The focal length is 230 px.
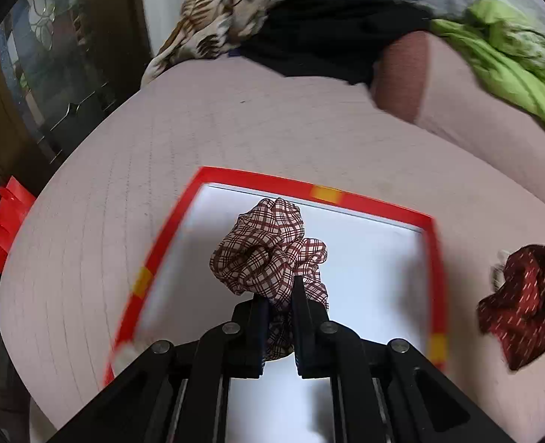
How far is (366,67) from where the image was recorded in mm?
403

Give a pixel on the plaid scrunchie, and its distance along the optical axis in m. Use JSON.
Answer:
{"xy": [269, 252], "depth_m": 0.106}

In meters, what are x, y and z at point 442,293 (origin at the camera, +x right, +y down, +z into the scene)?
(0.154, 0.066, 0.159)

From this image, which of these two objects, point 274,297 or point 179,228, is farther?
point 179,228

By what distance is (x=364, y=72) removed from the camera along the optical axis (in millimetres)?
415

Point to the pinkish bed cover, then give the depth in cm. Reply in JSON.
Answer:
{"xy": [245, 124], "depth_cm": 32.4}

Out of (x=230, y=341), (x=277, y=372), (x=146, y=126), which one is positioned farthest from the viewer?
(x=146, y=126)

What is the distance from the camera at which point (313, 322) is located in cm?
7.8

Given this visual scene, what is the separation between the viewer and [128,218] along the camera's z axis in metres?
0.23

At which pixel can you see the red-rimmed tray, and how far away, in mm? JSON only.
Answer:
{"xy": [251, 179], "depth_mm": 229}

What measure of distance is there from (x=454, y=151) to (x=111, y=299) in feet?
1.93

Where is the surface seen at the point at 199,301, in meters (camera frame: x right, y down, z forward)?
(-0.062, 0.067, 0.178)

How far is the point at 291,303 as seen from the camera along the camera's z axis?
0.09 metres

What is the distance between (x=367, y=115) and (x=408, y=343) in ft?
1.33

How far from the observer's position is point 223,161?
27.9 centimetres

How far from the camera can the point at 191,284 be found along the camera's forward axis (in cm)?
18.8

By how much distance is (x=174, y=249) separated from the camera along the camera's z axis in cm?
20.7

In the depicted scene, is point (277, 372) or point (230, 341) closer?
point (230, 341)

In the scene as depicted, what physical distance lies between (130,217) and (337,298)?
0.774 ft
